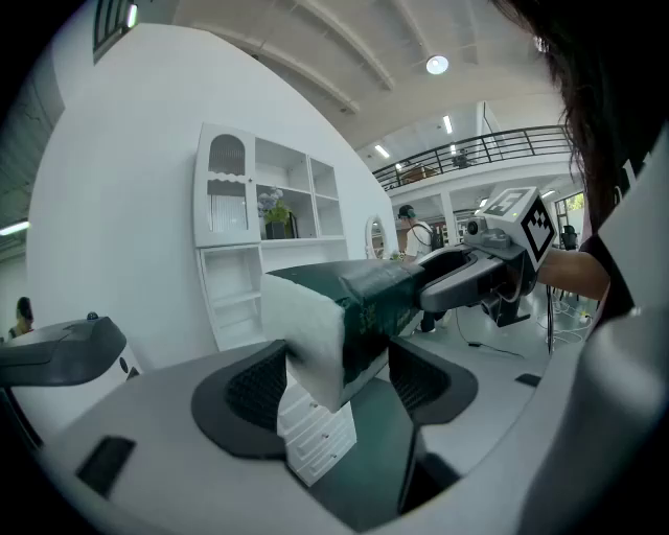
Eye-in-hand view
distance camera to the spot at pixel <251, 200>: 71 cm
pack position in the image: <355, 304>
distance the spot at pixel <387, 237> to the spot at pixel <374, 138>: 377 cm
